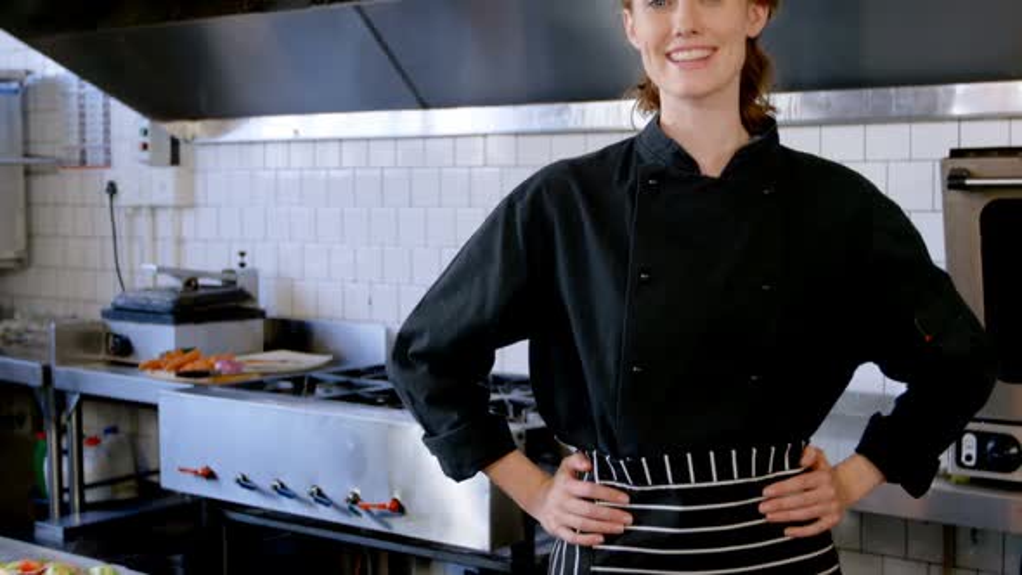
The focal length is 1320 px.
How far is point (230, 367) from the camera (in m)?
4.46
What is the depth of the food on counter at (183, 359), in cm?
457.0
